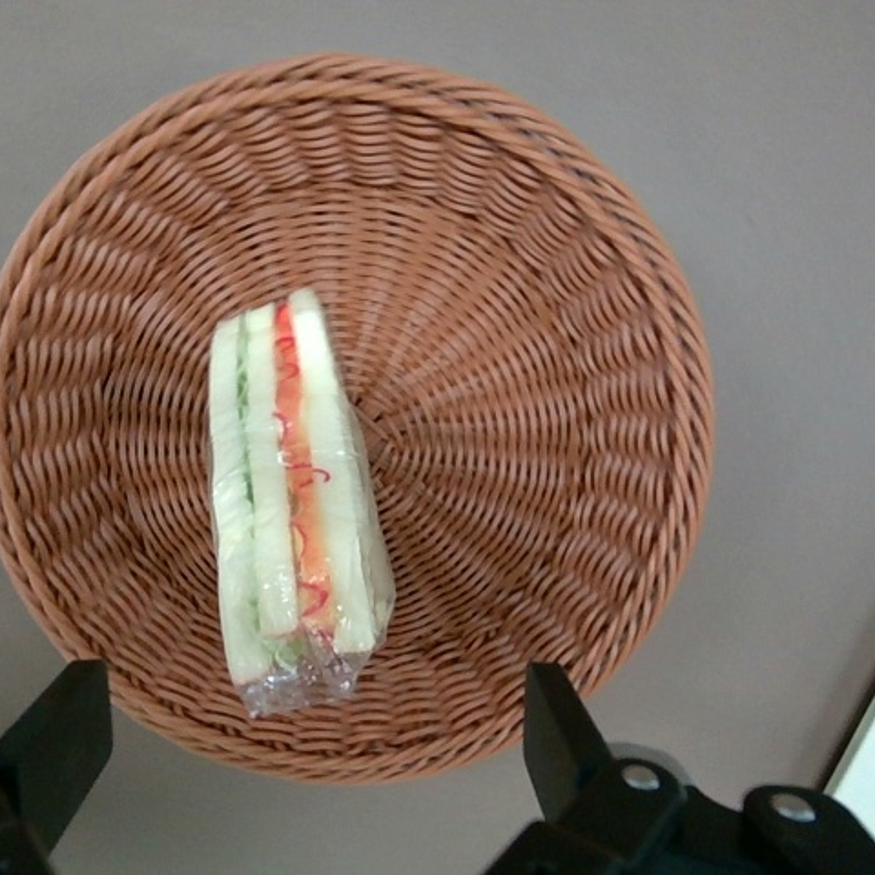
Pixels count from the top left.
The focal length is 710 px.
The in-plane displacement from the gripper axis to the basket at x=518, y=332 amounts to 75 mm to the right and 77 mm up.
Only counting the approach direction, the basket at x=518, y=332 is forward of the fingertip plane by 156 mm.
